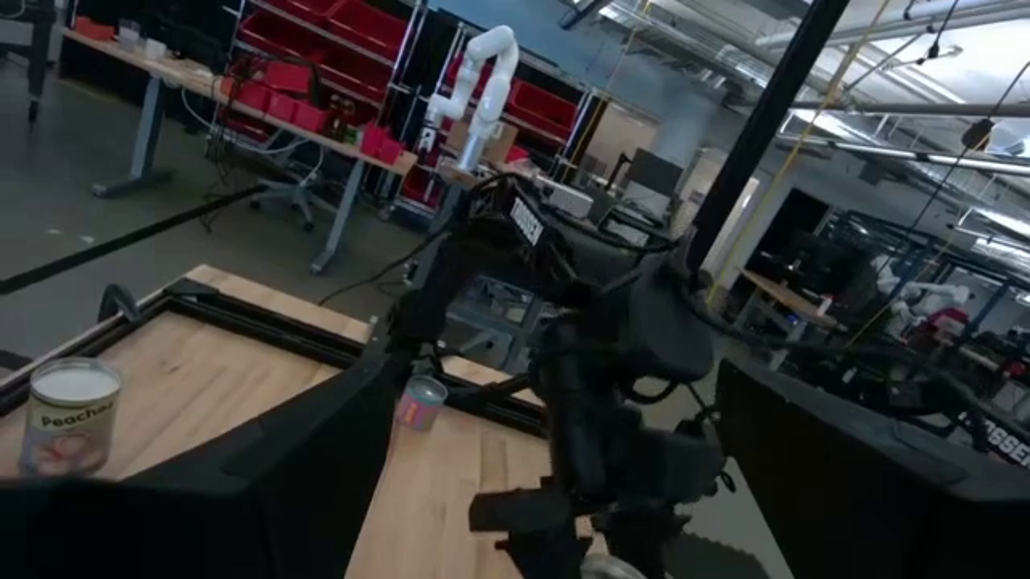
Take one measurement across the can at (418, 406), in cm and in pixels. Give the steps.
Physical span ≈ 8.1 cm
Edge pixels: (410, 427), (431, 379)
Span in pixels = √((431 - 410)² + (427 - 379)²) = 52 px
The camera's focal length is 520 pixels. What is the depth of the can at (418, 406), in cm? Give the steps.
Depth = focal length · physical span / span in pixels = 520 · 8.1 / 52 = 81.0 cm
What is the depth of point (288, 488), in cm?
6.6
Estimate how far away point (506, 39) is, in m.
2.104
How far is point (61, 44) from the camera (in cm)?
407.0
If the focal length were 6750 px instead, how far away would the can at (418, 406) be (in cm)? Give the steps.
Depth = focal length · physical span / span in pixels = 6750 · 8.1 / 52 = 1051.4 cm
